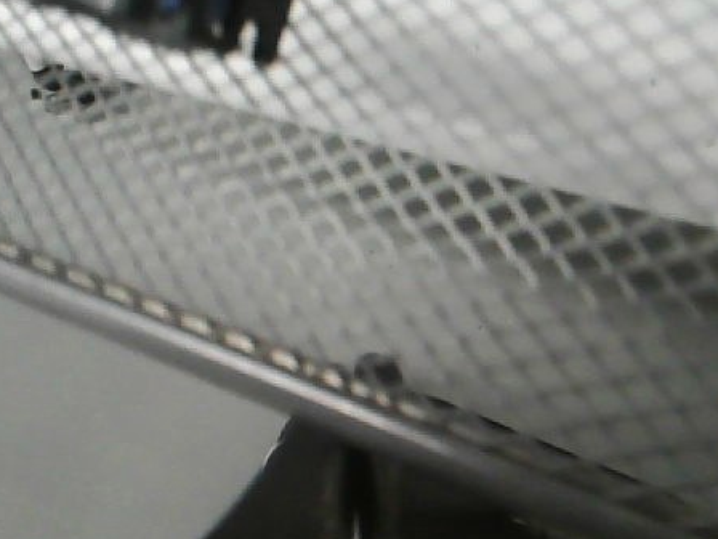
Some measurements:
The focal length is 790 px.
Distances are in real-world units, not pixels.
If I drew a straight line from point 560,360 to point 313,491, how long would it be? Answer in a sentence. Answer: Taking depth into account, point 560,360 and point 313,491 are 3.9 in apart.
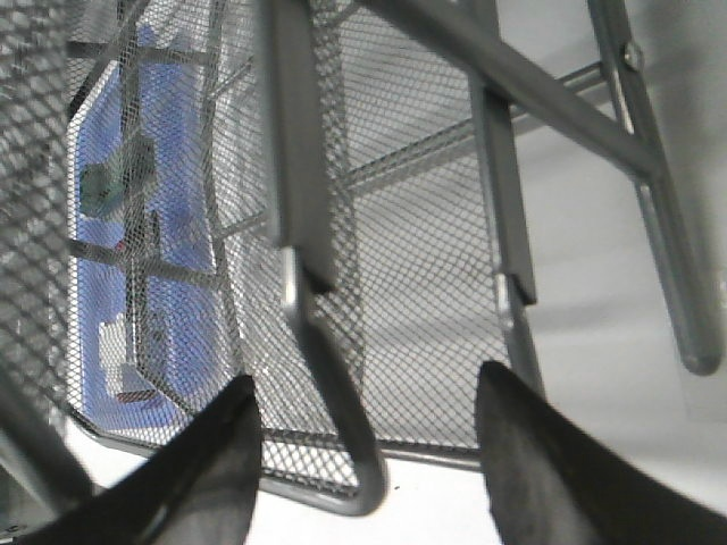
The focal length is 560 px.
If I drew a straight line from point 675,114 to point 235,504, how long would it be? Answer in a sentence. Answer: Taking depth into account, point 675,114 and point 235,504 are 6.6 in apart.
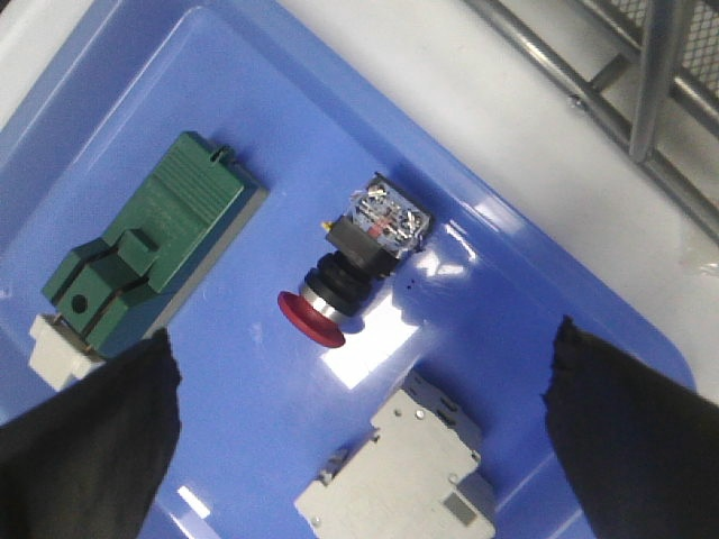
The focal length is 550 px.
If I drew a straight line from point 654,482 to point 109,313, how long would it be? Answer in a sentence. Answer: Taking depth into account, point 654,482 and point 109,313 are 9.3 in apart.
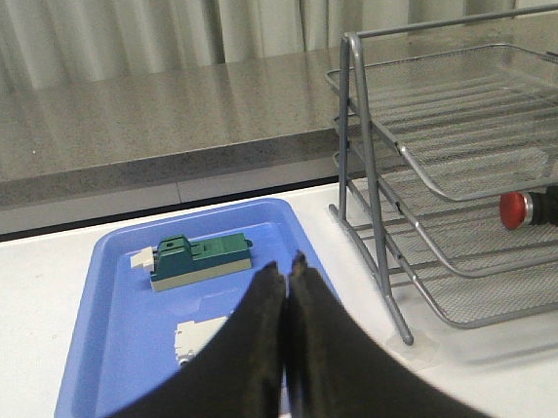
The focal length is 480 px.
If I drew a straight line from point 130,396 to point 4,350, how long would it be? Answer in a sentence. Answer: Taking depth into account, point 130,396 and point 4,350 are 7.1 in apart.
